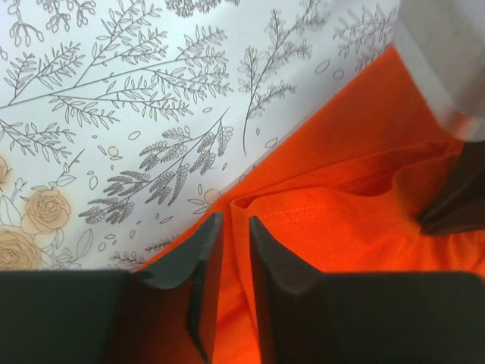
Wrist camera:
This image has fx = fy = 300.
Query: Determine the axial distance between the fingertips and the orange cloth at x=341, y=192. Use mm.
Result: 29 millimeters
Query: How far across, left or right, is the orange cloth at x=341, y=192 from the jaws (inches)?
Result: 2.5 inches to the right
